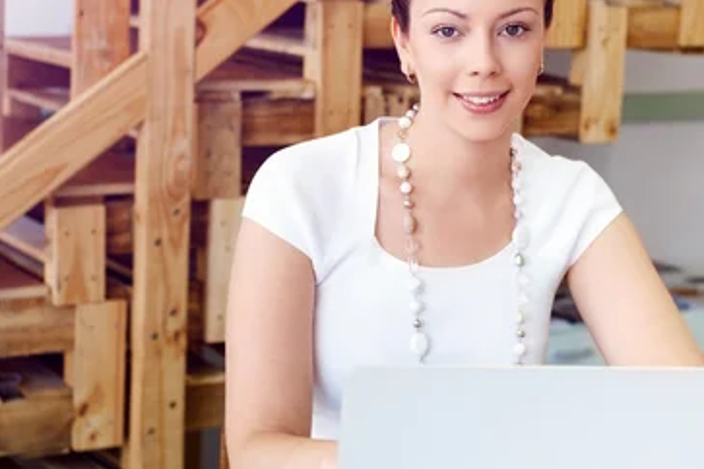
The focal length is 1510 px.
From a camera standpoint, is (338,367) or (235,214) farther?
(235,214)

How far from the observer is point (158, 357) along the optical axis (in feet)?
9.49

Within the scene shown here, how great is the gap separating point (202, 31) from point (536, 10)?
1157 millimetres

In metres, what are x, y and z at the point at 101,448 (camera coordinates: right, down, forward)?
(-0.50, 0.43, 2.99)

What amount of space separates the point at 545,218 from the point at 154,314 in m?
1.13

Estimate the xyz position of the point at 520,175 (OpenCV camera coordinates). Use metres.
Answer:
(0.22, -0.08, 1.96)

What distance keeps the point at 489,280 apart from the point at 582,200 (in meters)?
0.17

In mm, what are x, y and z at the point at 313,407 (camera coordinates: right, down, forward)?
(-48, 216, 1878)

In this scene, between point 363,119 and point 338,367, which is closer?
point 338,367

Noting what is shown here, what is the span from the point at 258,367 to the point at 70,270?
44.9 inches

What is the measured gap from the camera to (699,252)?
13.9ft

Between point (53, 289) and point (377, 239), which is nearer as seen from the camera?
point (377, 239)

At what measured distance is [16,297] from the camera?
2790 millimetres

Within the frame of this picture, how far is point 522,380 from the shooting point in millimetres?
1066

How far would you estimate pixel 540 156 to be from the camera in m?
2.02

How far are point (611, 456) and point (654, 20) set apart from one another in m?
2.34

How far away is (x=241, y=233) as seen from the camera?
186 cm

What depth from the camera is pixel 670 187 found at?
4.12 meters

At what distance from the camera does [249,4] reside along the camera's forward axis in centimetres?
286

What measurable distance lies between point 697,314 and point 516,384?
262 cm

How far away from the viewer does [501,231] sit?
1930 millimetres
